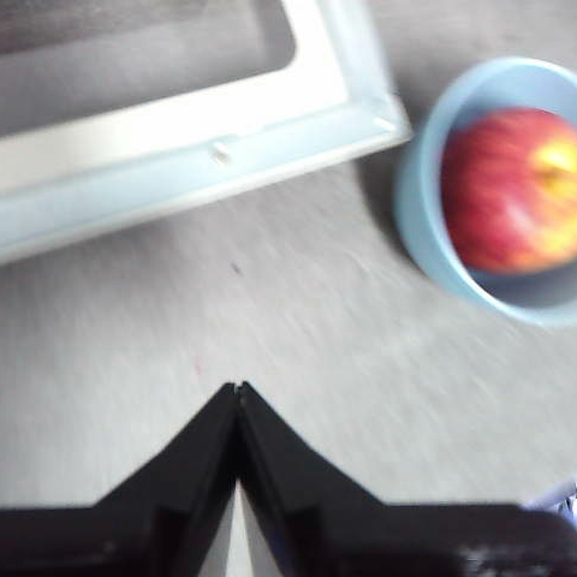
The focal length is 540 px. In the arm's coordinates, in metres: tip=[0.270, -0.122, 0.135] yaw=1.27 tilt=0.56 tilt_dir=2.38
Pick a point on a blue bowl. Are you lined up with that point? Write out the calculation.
Blue bowl: pixel (565, 295)
Spot straight below the gripper: (163, 393)
Offset right in the picture ≈ 0.180 m
Offset up in the picture ≈ 0.045 m
Picture right, in the arm's axes = (cos(yaw), sin(yaw)) = (cos(1.27), sin(1.27)) = (0.296, 0.955)
Picture up, in the arm's axes = (-sin(yaw), cos(yaw)) = (-0.955, 0.296)
Move = offset right * picture right + offset up * picture up = 0.180 * (0.296, 0.955) + 0.045 * (-0.955, 0.296) = (0.010, 0.185) m
Goal = tip + move = (0.270, -0.122) + (0.010, 0.185) = (0.280, 0.063) m
Length of the move = sqrt(0.010^2 + 0.185^2) = 0.185 m
Lined up (within 0.02 m)? 0.185 >= 0.02, so no
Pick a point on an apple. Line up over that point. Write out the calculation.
Apple: pixel (524, 197)
Spot straight below the gripper: (163, 393)
Offset right in the picture ≈ 0.147 m
Offset up in the picture ≈ 0.084 m
Picture right, in the arm's axes = (cos(yaw), sin(yaw)) = (cos(1.27), sin(1.27)) = (0.296, 0.955)
Picture up, in the arm's axes = (-sin(yaw), cos(yaw)) = (-0.955, 0.296)
Move = offset right * picture right + offset up * picture up = 0.147 * (0.296, 0.955) + 0.084 * (-0.955, 0.296) = (-0.037, 0.165) m
Goal = tip + move = (0.270, -0.122) + (-0.037, 0.165) = (0.233, 0.043) m
Length of the move = sqrt((-0.037)^2 + 0.165^2) = 0.169 m
Lined up before moving (within 0.02 m)? 0.169 >= 0.02, so no
